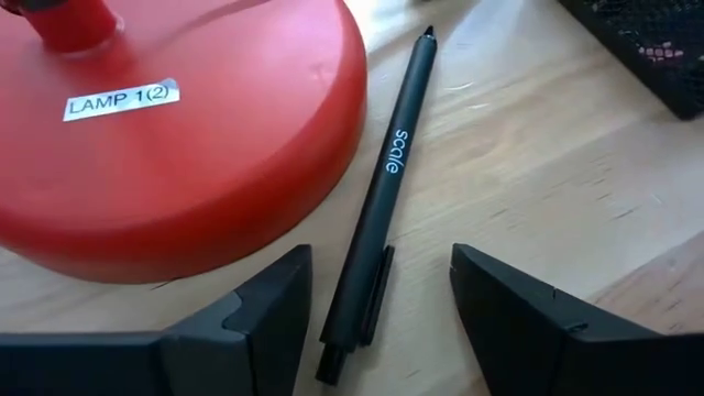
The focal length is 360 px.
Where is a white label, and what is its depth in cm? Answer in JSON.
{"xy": [157, 94], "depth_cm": 10.6}
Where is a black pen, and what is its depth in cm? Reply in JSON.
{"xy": [353, 315], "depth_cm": 9.7}
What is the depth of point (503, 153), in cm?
12.7
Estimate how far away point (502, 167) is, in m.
0.125
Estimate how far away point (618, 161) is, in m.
0.125
